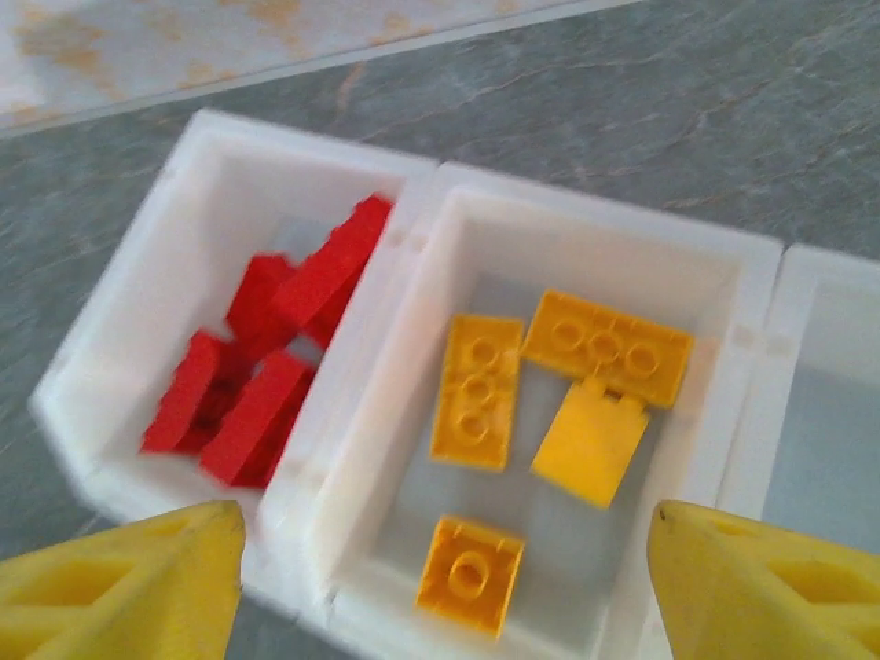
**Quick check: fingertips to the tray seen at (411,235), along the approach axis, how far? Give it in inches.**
About 4.8 inches.

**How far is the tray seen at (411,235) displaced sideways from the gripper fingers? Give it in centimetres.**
Approximately 1.3 centimetres left.

